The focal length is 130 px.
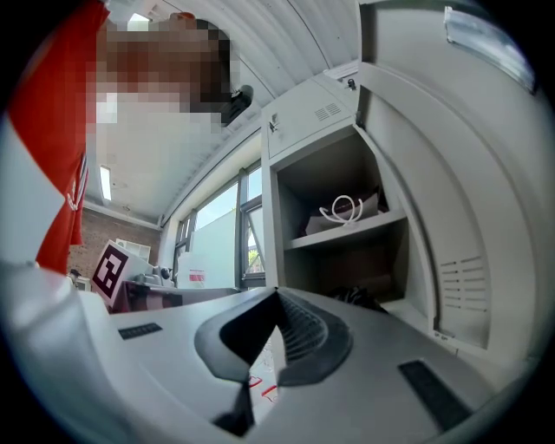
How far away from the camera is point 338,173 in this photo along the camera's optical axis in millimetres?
414

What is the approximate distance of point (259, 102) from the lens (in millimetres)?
1281

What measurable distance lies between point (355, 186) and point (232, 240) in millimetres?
1439

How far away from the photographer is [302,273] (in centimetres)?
38.3

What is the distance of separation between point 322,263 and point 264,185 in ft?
1.46

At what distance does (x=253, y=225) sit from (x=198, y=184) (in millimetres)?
1495

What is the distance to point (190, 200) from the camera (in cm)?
237.1

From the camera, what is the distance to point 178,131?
1392 millimetres

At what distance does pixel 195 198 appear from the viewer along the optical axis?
232.0 centimetres

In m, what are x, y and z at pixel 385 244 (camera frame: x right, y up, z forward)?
(0.428, -0.092, 0.434)

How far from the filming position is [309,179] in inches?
16.92

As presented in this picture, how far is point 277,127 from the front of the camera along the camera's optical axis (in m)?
0.40

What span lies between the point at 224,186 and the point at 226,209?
495 mm

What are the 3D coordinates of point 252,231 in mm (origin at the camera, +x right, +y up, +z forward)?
(-293, -116, 1478)

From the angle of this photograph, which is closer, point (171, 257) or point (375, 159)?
point (375, 159)

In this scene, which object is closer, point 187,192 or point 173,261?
point 187,192

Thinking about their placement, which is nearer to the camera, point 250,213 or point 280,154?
point 280,154
